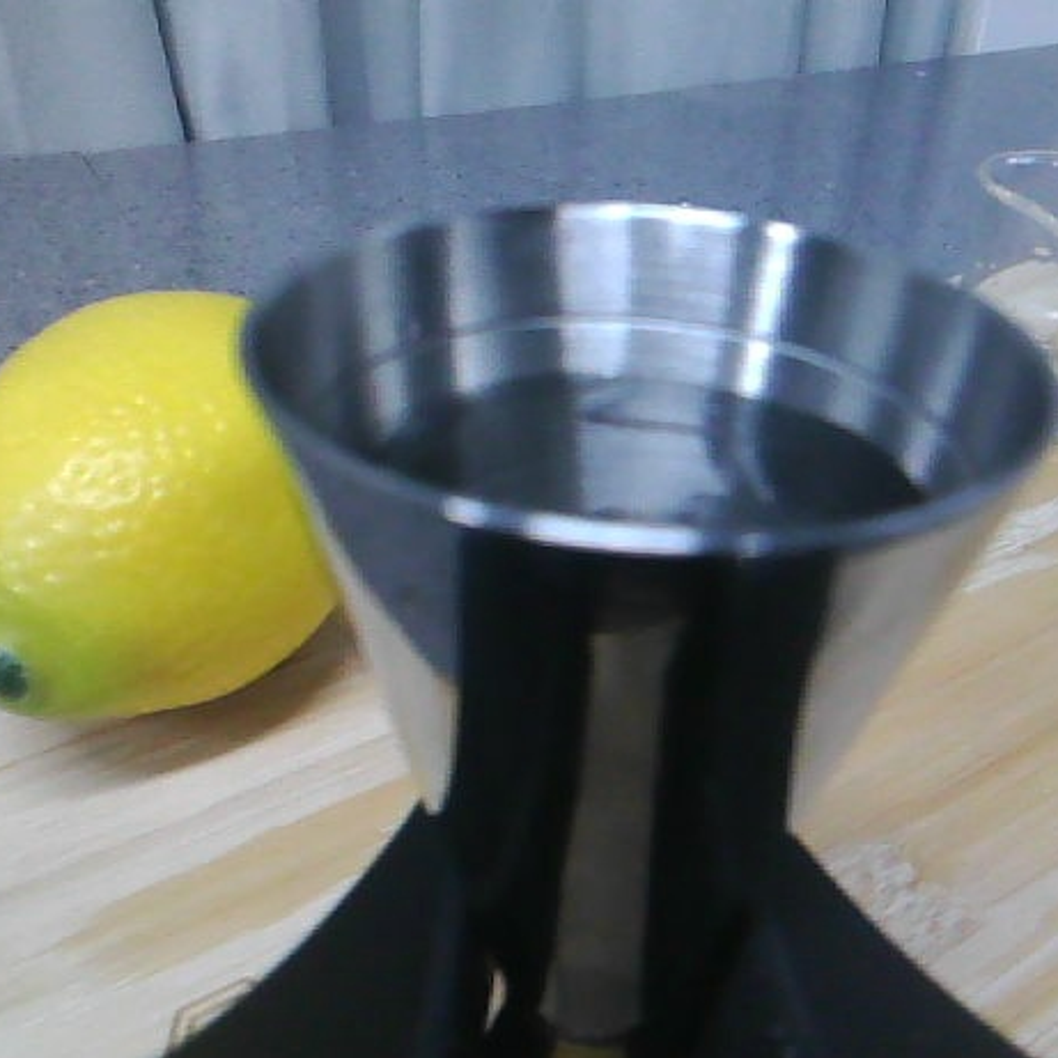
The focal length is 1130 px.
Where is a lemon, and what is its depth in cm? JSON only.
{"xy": [122, 563], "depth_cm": 16.0}
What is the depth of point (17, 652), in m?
0.158
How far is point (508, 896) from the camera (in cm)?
7.8
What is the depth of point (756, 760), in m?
0.064
